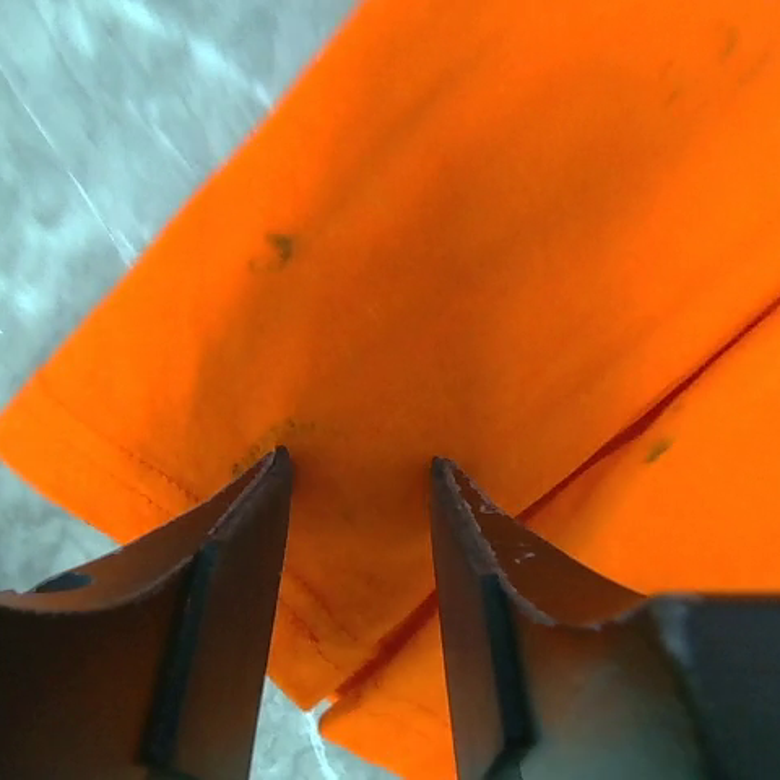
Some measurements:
(1) How far must I push the gripper forward so the fingertips line up with the orange t-shirt at <517, 244>? Give it in cm.
Solution: 3.0 centimetres.
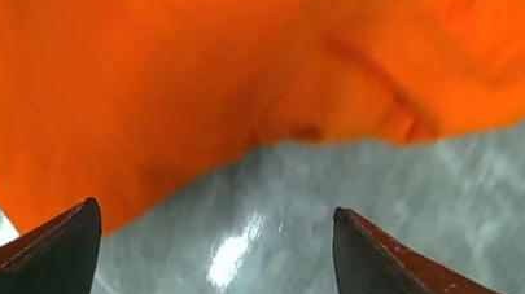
(2) How far must I push the gripper forward so the fingertips line up with the orange cloth at <186, 12>? Give it in cm.
Solution: 9.3 centimetres.
